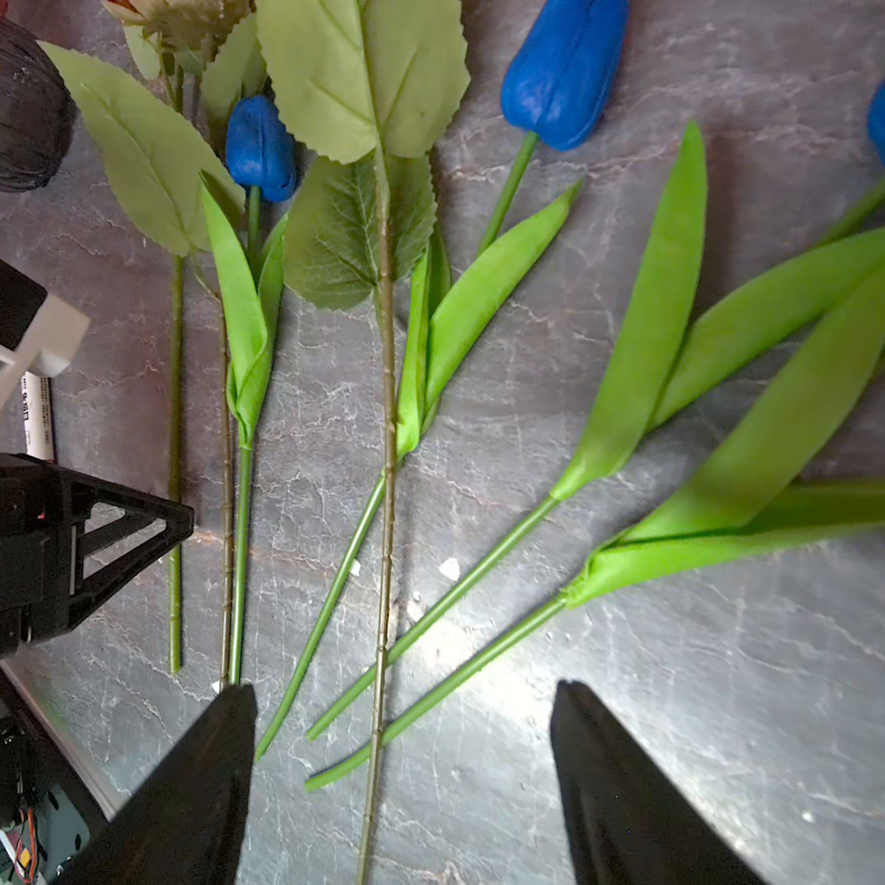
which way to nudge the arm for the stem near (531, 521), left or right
Right.
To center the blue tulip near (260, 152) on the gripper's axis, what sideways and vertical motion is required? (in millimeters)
63 mm left / 93 mm up.
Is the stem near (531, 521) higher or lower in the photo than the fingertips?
Higher.
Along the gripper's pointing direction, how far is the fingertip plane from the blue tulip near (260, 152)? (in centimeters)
About 19.1 cm.
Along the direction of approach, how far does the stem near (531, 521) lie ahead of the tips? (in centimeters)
About 8.4 cm.
